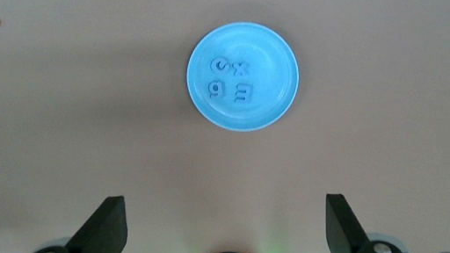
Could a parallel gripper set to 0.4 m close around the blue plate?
Yes.
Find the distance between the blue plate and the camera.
Approx. 0.620 m.
